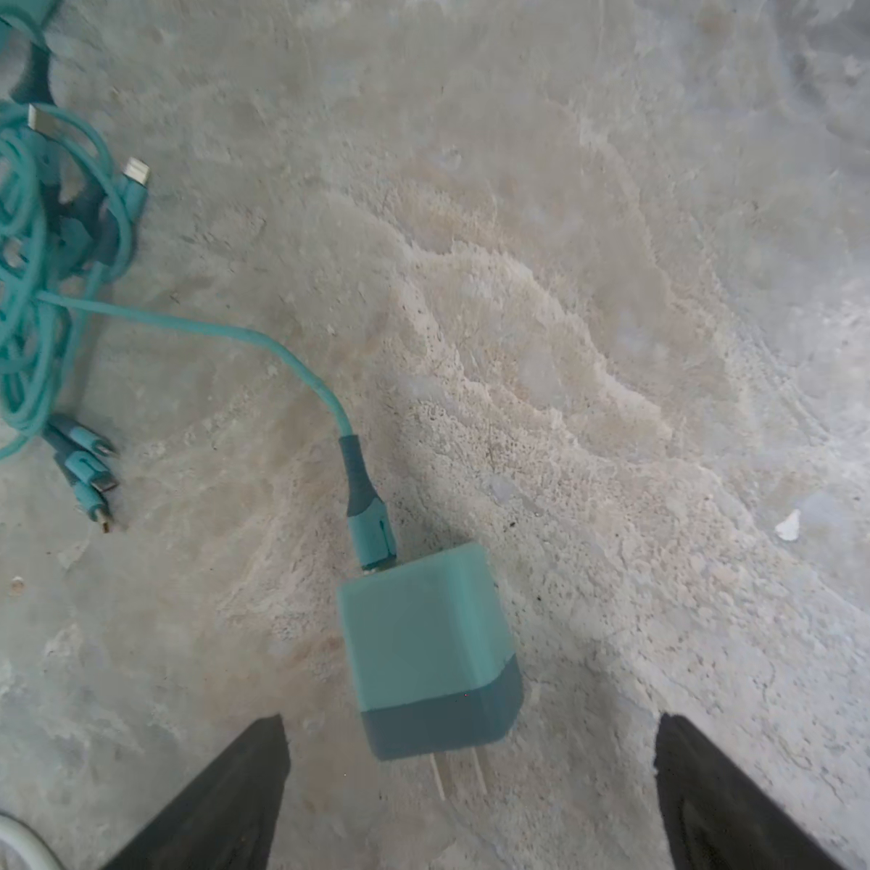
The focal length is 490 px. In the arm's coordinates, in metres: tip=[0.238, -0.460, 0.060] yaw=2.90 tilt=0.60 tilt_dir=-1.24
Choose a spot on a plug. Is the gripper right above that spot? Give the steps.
Plug: pixel (431, 655)
Where the gripper would land: (510, 678)
Offset right in the image ≈ -0.019 m
Offset up in the image ≈ 0.006 m
Image right, in the arm's axes = (cos(yaw), sin(yaw)) = (cos(2.90), sin(2.90)) = (-0.971, 0.239)
Image up, in the arm's axes = (-sin(yaw), cos(yaw)) = (-0.239, -0.971)
Move = offset right × image right + offset up × image up = -0.019 × (-0.971, 0.239) + 0.006 × (-0.239, -0.971) = (0.017, -0.010) m
New position = tip + move = (0.238, -0.460) + (0.017, -0.010) = (0.255, -0.470) m
Length of the move = √(0.017² + (-0.010)²) = 0.01972 m
Lined up (within 0.02 m)? 0.01972 < 0.02, so yes
